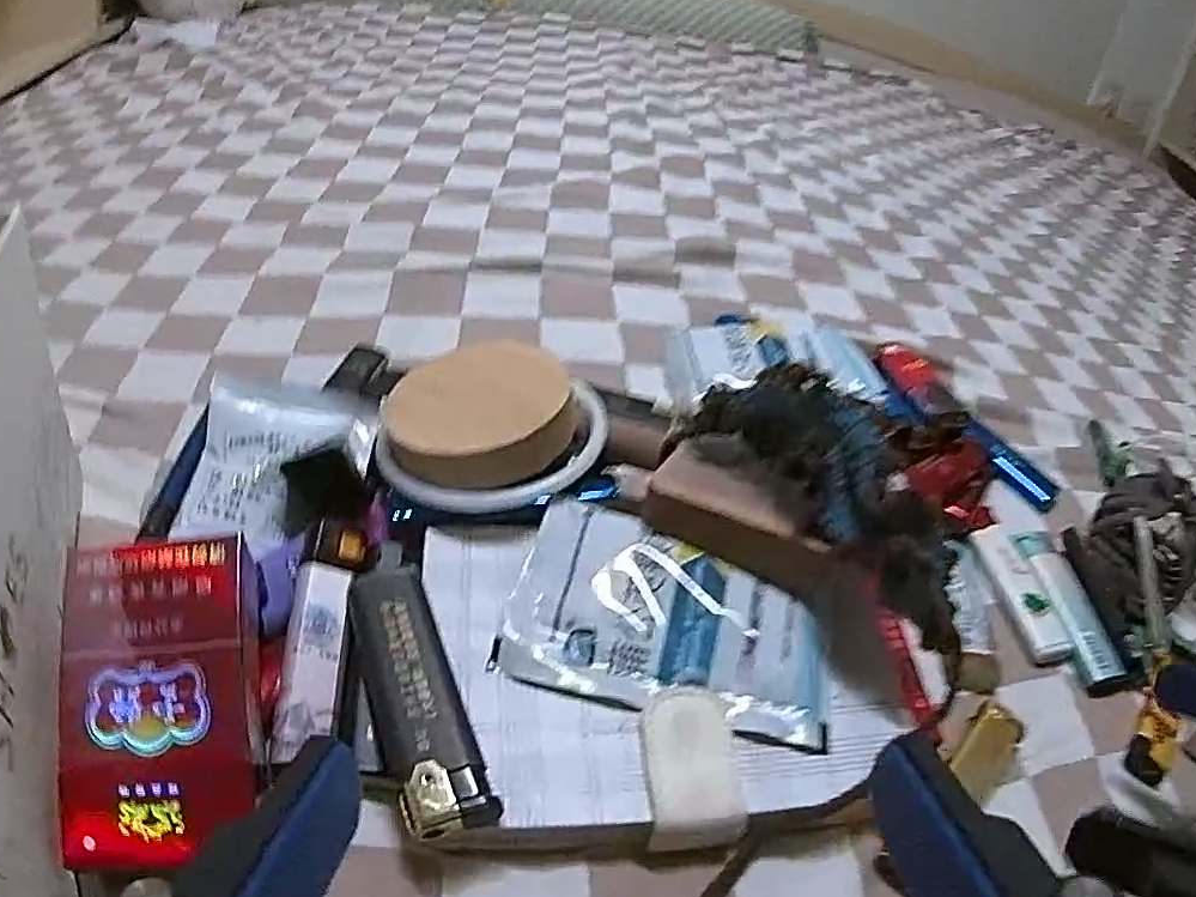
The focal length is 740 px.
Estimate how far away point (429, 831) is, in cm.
16.4
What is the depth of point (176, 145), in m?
0.451
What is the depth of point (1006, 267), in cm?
53.6
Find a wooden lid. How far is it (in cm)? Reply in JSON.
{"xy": [486, 414], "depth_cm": 23.9}
